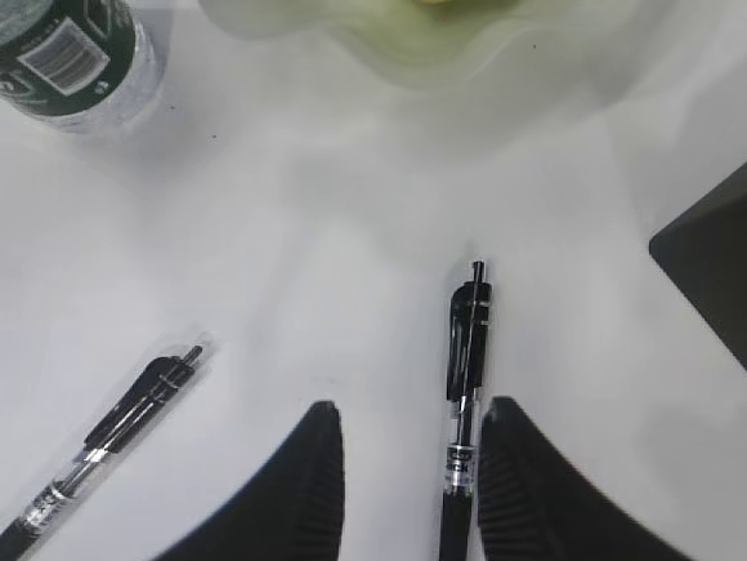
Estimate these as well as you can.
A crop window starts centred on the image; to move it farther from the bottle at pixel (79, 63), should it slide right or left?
right
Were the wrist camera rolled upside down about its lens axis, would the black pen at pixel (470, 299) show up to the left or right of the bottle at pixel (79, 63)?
left
